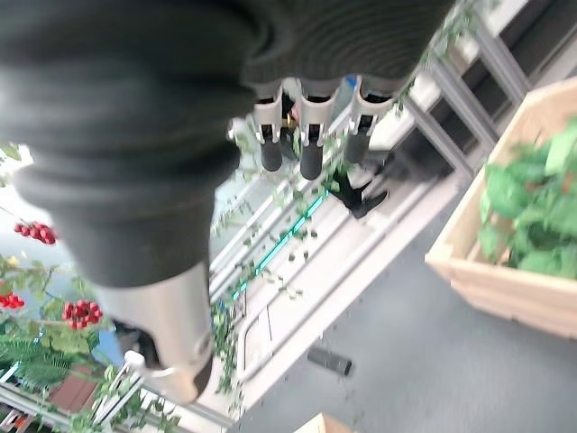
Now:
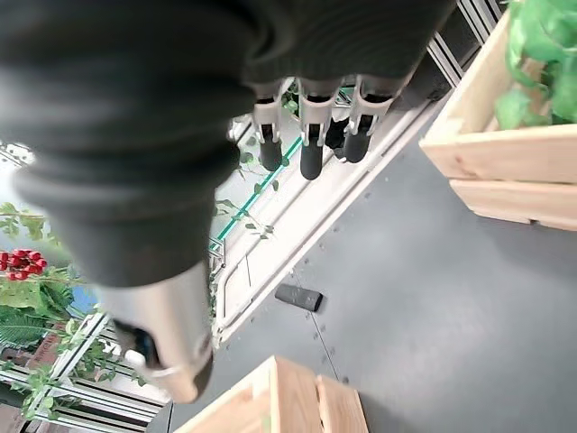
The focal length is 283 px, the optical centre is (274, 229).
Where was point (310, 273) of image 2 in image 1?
[339, 339]
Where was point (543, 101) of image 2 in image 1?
[512, 236]
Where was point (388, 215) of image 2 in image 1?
[406, 293]
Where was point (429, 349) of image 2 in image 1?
[442, 417]
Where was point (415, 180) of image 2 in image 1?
[427, 266]
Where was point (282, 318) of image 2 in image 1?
[314, 379]
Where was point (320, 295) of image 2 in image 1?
[349, 361]
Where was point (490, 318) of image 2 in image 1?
[488, 394]
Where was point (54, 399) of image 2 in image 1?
out of view
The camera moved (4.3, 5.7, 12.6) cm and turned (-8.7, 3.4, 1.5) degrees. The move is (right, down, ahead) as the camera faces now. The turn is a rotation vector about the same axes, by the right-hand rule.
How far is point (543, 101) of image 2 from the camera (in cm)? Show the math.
Match in image 1: (512, 236)
Lens distortion: small
With the camera's turn undone = (512, 236) rotated by (8.7, -3.4, -1.5) degrees = (486, 188)
Disparity in y = 188 - 101 = 87 px
Pixels from centre = 188 - 229 = -41 px
Depth = (focal length × move down - pixels from centre × move ahead) / disparity = (283 × 5.7 - (-41) × 12.6) / 87 = (1613.1 - (-516.6)) / 87 = 2129.7 / 87 = 24.5 cm
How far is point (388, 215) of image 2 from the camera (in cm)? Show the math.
Match in image 1: (406, 293)
Lens distortion: small
With the camera's turn undone = (406, 293) rotated by (8.7, -3.4, -1.5) degrees = (385, 245)
Disparity in y = 245 - 215 = 30 px
Pixels from centre = 245 - 229 = 16 px
Depth = (focal length × move down - pixels from centre × move ahead) / disparity = (283 × 5.7 - 16 × 12.6) / 30 = (1613.1 - 201.6) / 30 = 1411.5 / 30 = 47.0 cm
